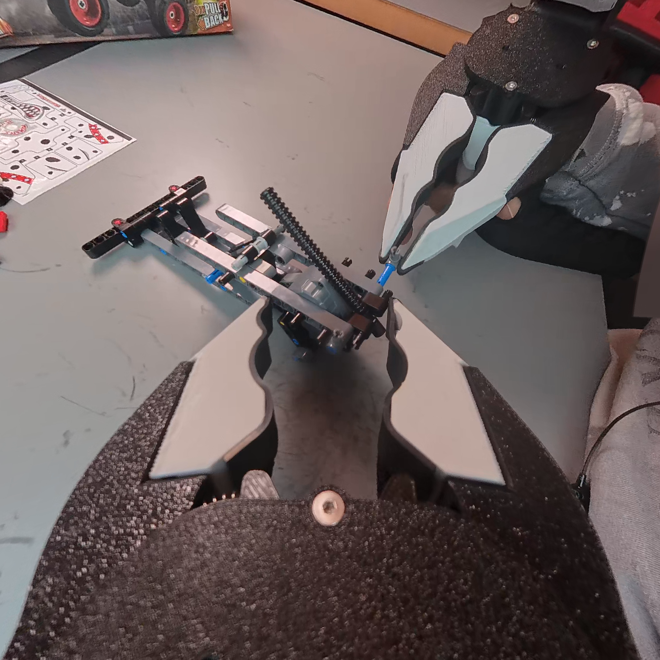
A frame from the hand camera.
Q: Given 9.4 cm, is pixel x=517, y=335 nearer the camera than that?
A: No
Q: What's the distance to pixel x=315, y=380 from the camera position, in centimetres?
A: 17.8
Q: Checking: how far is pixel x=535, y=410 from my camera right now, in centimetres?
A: 19.1
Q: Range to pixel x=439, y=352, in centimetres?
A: 9.8
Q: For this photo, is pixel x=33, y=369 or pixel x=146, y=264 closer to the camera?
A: pixel x=33, y=369
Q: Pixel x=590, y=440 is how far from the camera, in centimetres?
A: 18.5
